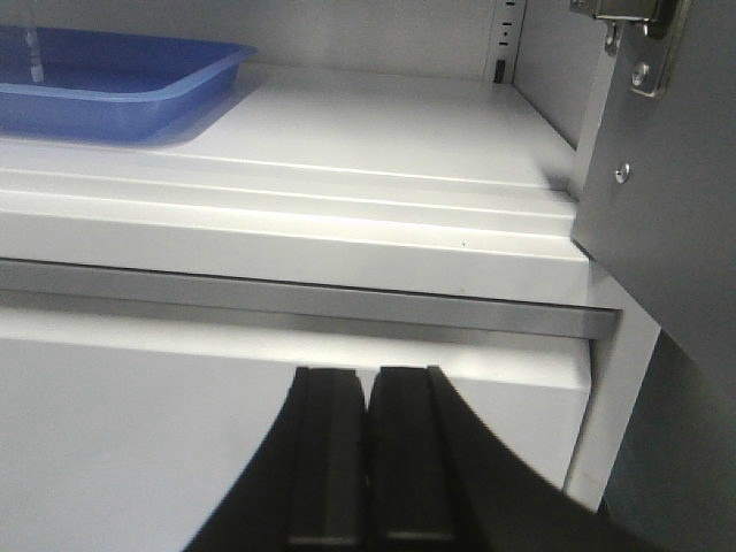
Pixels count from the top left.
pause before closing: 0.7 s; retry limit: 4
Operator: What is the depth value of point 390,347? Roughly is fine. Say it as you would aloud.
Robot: twenty-eight centimetres
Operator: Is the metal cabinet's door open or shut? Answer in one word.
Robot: Open
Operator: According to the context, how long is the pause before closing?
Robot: 0.7 seconds
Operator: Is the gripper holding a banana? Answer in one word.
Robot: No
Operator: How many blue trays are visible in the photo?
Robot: There is one blue tray.
